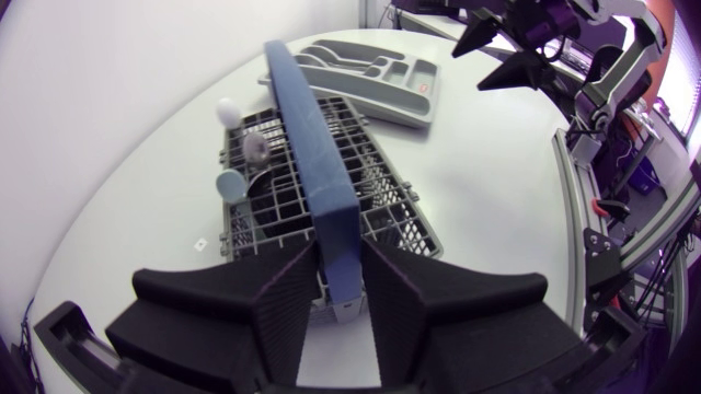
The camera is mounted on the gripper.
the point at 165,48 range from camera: 17.1 in
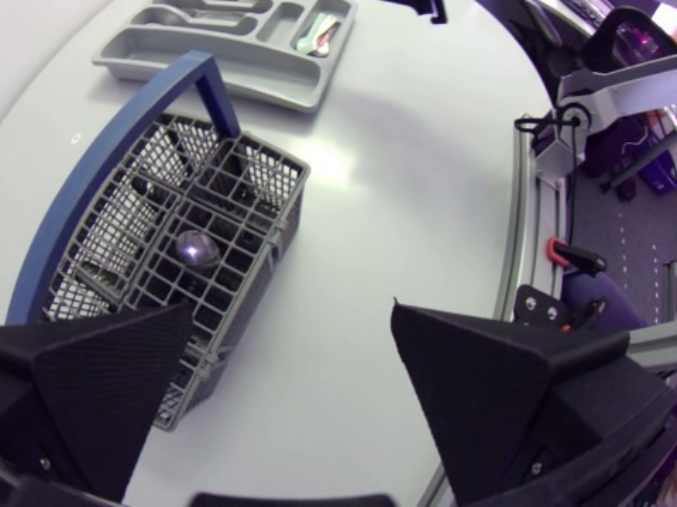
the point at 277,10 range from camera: 15.2 in
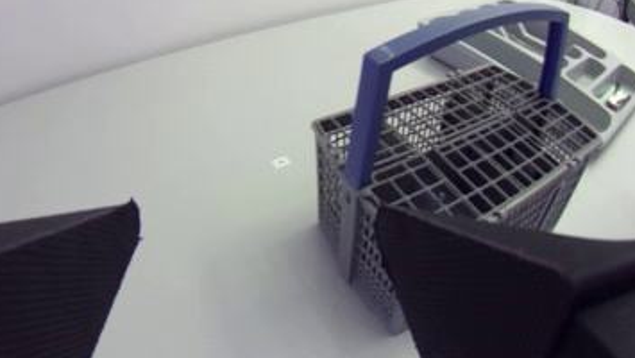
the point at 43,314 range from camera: 2.3 in
